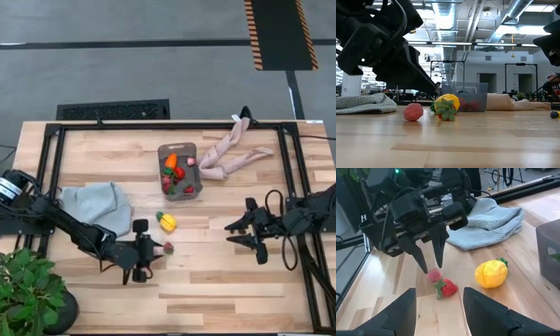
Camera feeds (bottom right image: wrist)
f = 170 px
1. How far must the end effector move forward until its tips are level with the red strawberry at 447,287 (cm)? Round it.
19 cm
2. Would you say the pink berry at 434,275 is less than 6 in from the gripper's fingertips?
No
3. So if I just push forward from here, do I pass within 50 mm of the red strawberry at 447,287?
No
